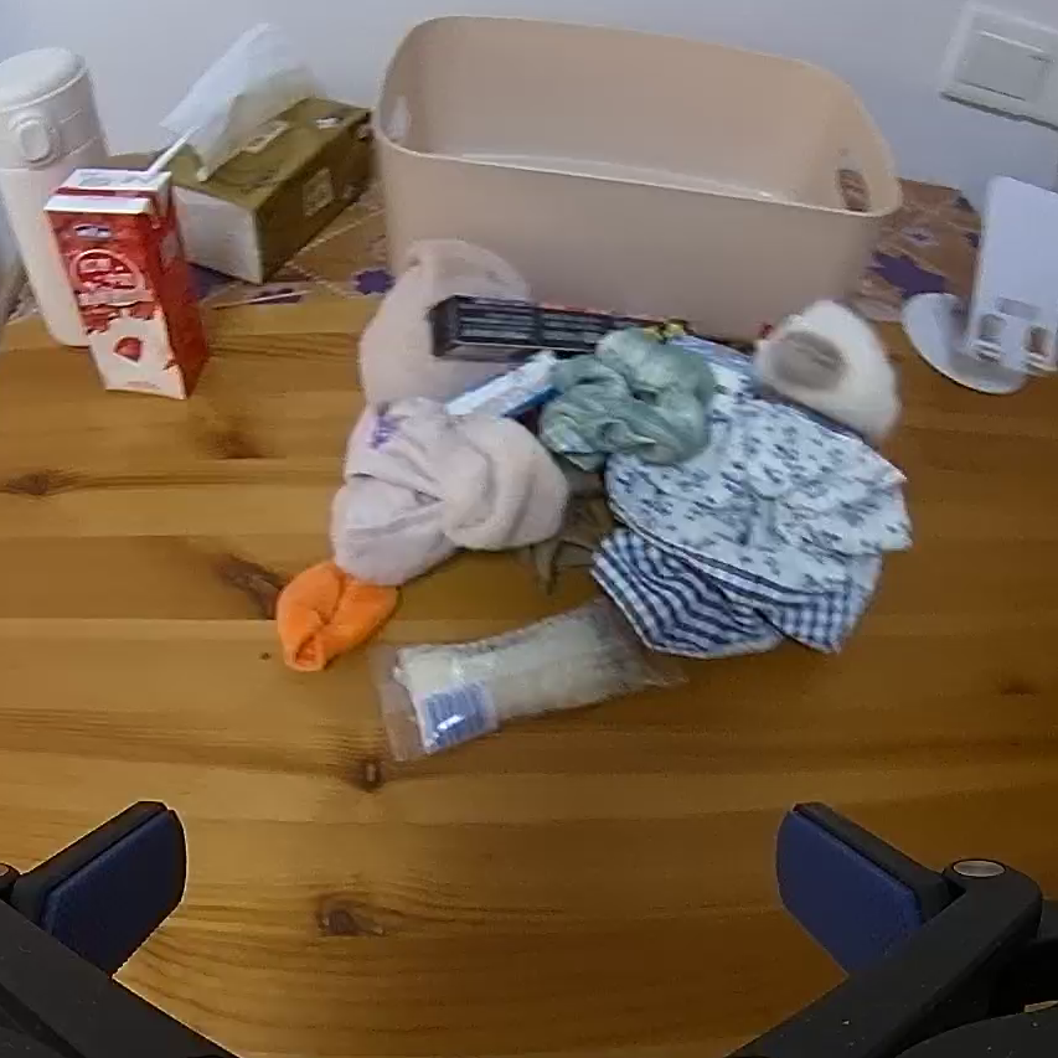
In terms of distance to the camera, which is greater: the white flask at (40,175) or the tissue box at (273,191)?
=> tissue box
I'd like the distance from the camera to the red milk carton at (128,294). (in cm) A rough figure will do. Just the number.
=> 44
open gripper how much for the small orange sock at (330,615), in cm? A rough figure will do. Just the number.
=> 5
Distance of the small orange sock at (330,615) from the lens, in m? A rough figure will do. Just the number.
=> 0.42
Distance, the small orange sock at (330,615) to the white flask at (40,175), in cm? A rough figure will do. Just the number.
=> 27
